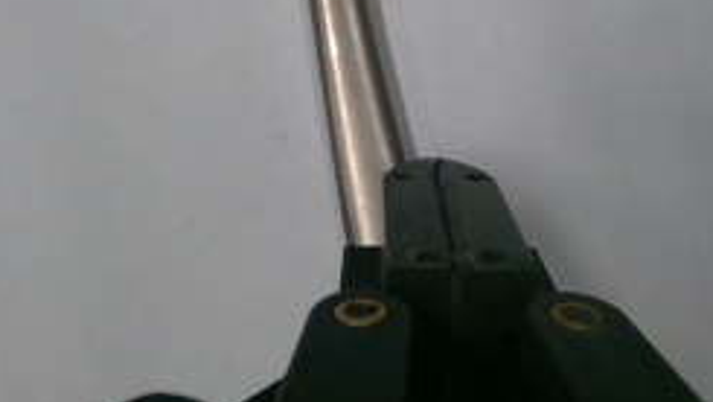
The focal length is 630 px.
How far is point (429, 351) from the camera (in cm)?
7.6
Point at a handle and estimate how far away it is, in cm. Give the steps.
Pixel: (344, 33)
Endpoints: (315, 32), (378, 22)
Span in the image = sqrt((378 - 315)^2 + (32 - 22)^2) = 64 px
Physical span: about 1.2 cm
Distance = focal length * physical span / span in the image = 630 * 1.2 / 64 = 11.8 cm
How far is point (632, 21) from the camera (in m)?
0.116
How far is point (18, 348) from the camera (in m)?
0.120
